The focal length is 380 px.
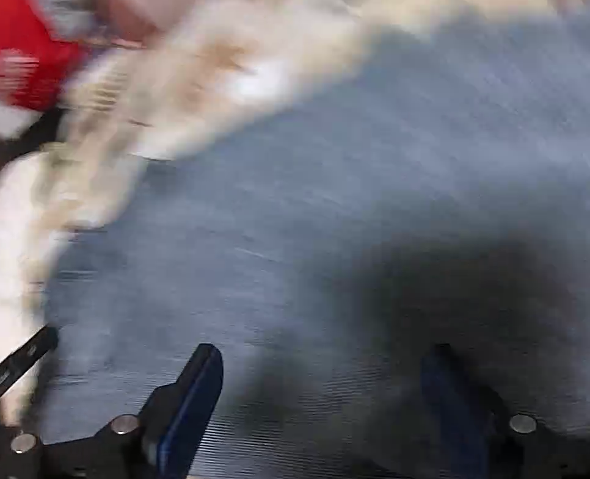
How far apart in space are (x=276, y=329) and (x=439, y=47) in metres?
0.149

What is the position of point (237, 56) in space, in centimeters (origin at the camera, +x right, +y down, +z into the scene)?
(-5.3, -16.3, 30.4)

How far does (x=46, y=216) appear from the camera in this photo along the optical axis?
47.2 cm

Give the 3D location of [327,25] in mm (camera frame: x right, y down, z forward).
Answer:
(20, -148, 230)

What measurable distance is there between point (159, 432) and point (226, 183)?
138 millimetres

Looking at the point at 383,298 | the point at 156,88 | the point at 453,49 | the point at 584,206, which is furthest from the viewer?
the point at 156,88

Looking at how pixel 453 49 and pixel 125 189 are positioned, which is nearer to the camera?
pixel 453 49

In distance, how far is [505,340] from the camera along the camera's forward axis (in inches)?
3.86

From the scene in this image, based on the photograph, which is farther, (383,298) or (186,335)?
(186,335)

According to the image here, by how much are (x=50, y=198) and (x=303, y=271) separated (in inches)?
20.46

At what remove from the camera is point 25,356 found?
249 mm

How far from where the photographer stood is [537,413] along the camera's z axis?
8.4 centimetres

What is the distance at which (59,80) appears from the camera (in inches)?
27.47

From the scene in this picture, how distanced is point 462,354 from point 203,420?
0.081 meters

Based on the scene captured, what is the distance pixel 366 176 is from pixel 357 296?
51mm

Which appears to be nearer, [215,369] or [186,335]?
[215,369]

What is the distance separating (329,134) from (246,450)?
146mm

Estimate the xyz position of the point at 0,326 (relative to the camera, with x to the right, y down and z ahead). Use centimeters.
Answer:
(-53.4, 15.1, 50.9)

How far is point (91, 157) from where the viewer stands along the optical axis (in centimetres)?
51.5

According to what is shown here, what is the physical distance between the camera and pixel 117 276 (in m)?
0.272

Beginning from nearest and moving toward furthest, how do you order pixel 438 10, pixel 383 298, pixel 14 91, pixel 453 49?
pixel 383 298 → pixel 453 49 → pixel 438 10 → pixel 14 91

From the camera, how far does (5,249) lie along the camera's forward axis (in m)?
0.583

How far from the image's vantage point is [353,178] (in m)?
0.154
